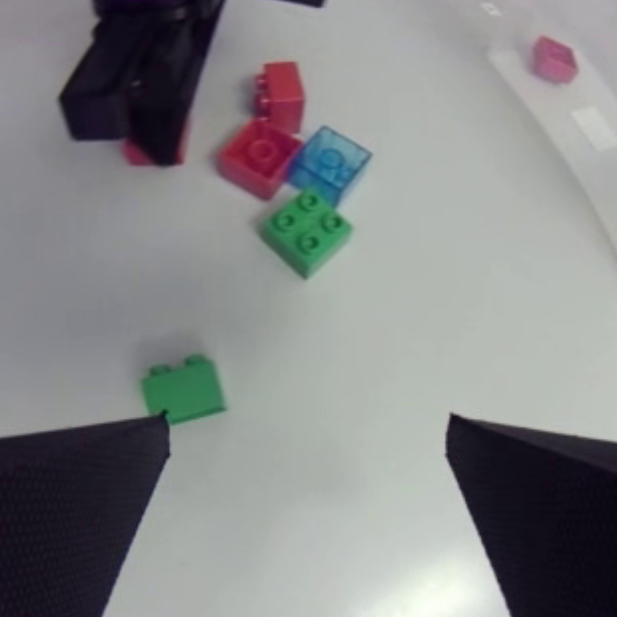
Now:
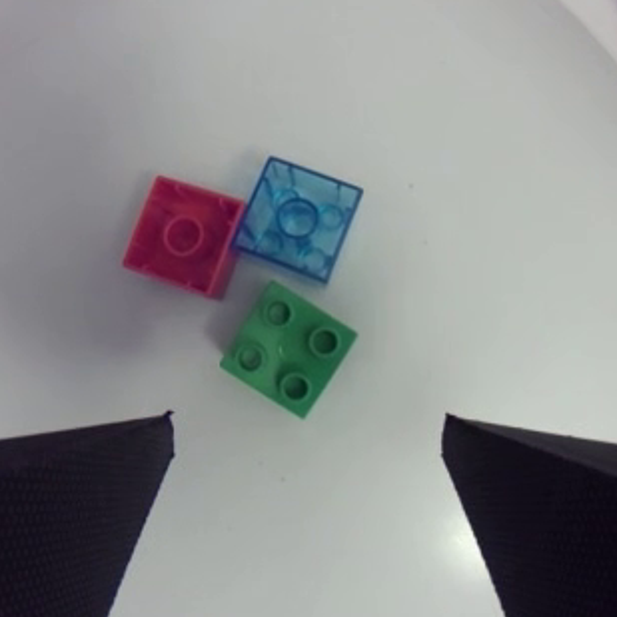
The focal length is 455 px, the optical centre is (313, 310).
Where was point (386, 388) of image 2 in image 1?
[362, 278]
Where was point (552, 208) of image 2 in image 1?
[485, 206]
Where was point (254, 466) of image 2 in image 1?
[261, 309]
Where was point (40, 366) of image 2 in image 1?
[122, 216]
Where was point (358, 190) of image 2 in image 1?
[369, 154]
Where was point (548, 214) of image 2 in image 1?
[482, 208]
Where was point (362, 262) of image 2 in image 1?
[360, 203]
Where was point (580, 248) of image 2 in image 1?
[502, 233]
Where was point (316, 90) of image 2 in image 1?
[352, 110]
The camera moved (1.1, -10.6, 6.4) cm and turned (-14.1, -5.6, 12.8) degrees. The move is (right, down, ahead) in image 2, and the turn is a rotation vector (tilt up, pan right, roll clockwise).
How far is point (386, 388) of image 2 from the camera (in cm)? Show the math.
Same point in image 1: (362, 278)
Lens distortion: small
Corrected for the turn = (362, 278) rotated by (14.1, 5.6, -12.8) degrees = (389, 144)
Parallax in y = 144 − 388 = -244 px
Pixels from centre = 144 − 310 = -166 px
Depth = (focal length × move down − pixels from centre × move ahead) / parallax = (455 × (-10.6) − (-166) × 6.4) / (-244) = (-4823 − (-1062.4)) / (-244) = -3760.6 / (-244) = 15.4 cm
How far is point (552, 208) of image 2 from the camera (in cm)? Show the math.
Same point in image 1: (485, 206)
Lens distortion: too large to triangulate
Depth by eye ≈ 15.6 cm
